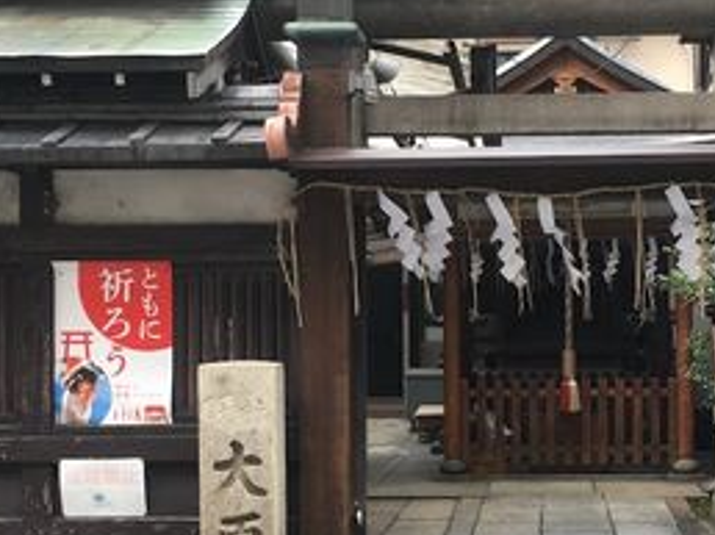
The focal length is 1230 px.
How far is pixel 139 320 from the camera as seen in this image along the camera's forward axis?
20.8ft

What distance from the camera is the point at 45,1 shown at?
7.11m

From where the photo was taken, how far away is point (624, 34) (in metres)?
6.76

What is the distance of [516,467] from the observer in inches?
591

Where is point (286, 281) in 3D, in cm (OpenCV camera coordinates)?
(-35, 7, 624)

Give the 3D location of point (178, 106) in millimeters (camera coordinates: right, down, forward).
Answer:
(-883, -797, 6283)

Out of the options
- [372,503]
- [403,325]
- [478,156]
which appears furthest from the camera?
[403,325]

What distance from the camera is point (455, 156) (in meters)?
5.64

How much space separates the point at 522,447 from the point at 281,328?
9358 millimetres

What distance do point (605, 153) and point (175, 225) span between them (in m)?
2.20

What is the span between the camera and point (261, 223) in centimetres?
626

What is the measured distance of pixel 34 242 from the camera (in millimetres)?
6349

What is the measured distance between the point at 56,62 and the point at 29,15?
903mm

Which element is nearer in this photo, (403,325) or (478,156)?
(478,156)

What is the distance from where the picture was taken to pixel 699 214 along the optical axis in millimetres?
6311

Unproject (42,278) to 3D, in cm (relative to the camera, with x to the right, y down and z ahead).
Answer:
(-158, 6, 636)

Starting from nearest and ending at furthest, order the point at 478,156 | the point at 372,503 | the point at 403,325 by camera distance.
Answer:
1. the point at 478,156
2. the point at 372,503
3. the point at 403,325

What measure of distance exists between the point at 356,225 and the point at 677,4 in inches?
80.7

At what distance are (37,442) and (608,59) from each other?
10.1 metres

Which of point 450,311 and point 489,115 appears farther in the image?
point 450,311

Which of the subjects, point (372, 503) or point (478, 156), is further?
point (372, 503)

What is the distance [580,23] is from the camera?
259 inches

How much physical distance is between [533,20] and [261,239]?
1.87 metres
